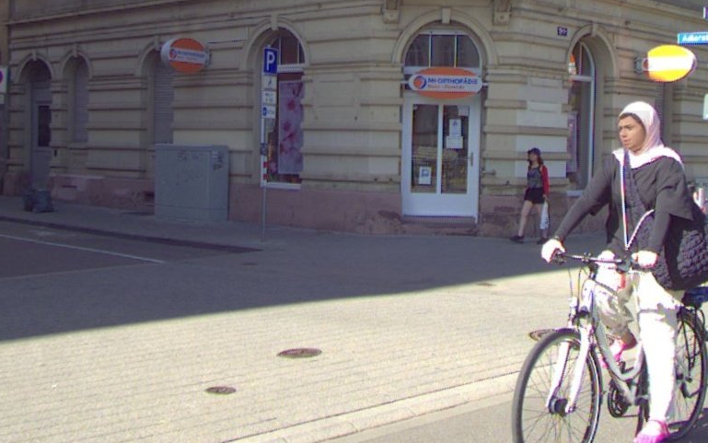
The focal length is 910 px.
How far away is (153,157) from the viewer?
20.2 metres

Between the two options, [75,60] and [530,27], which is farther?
[75,60]

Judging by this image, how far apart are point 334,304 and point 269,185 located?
29.6 ft

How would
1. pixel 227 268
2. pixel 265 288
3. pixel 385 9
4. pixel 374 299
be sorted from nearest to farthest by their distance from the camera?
1. pixel 374 299
2. pixel 265 288
3. pixel 227 268
4. pixel 385 9

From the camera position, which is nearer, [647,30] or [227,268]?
[227,268]

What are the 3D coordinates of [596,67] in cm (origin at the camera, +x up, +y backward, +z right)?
(299, -1862, 483)

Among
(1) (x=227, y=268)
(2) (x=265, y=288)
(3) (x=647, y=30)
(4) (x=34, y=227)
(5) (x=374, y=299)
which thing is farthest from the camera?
(3) (x=647, y=30)

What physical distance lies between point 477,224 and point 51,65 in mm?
11794

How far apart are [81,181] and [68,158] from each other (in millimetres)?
1050

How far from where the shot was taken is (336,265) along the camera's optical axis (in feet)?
40.5

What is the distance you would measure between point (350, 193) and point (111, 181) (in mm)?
6832

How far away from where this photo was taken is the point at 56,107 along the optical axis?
22.0m

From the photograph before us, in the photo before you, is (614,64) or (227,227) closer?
(227,227)

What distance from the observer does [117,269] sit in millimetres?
11619

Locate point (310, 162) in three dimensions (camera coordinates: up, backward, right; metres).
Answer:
(1.07, -17.14, -0.84)

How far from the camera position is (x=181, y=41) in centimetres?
1779

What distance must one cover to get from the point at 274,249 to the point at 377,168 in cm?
304

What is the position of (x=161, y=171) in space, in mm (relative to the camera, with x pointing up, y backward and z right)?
(997, -18681, -4002)

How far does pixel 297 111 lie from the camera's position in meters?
17.9

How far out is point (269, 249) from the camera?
14.1 meters

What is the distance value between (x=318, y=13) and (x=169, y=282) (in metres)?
7.78

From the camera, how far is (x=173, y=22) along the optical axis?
19223mm

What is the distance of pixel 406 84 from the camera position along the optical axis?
16.4 meters
